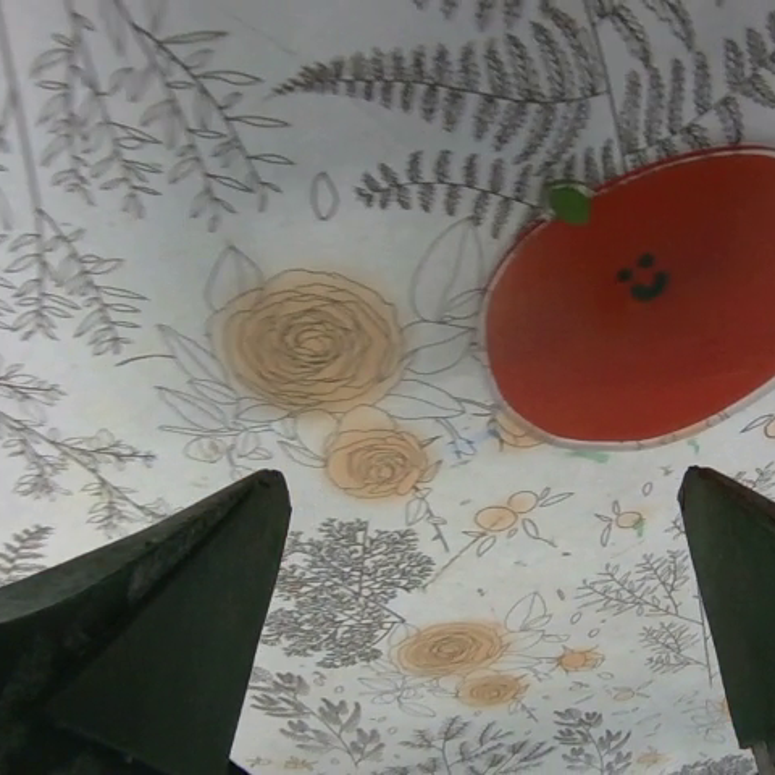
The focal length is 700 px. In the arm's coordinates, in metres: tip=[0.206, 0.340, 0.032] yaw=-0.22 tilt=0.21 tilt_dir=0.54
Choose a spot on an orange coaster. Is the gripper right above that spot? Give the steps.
Orange coaster: at (659, 305)
Going straight down, the gripper lands at: (467, 397)
Offset right in the picture ~ 0.045 m
Offset up in the picture ~ 0.022 m
Picture right, in the arm's axes = (cos(yaw), sin(yaw)) = (cos(-0.22), sin(-0.22)) = (0.976, -0.218)
Picture up, in the arm's axes = (-sin(yaw), cos(yaw)) = (0.218, 0.976)
Move = offset right * picture right + offset up * picture up = 0.045 * (0.976, -0.218) + 0.022 * (0.218, 0.976) = (0.049, 0.012) m
New position = tip + move = (0.206, 0.340) + (0.049, 0.012) = (0.255, 0.352) m
Length of the move = sqrt(0.049**2 + 0.012**2) = 0.050 m
Lined up (within 0.02 m)? 0.050 >= 0.02, so no
